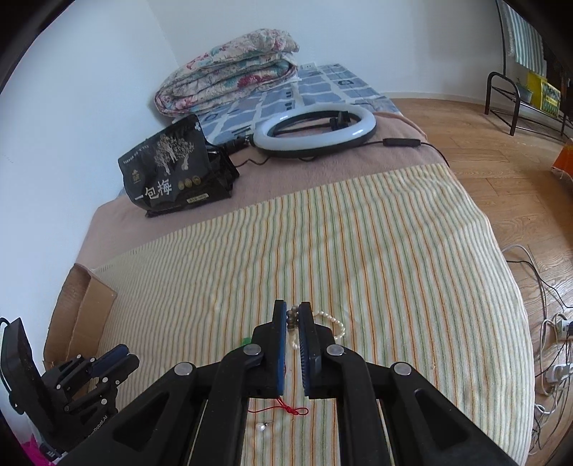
I'm checking: pixel [331, 237] further than 10cm from the camera?
Answer:
yep
Depth order question: does pixel [258, 179] come after pixel [265, 237] going away from the camera?
Answer:
yep
Now find how far pixel [345, 317] is from pixel [444, 182]. Measure in centimeters.
Answer:
23.4cm
How far off is pixel [217, 313] from pixel [258, 179]? Measure in centimeters.
Answer:
23.3cm
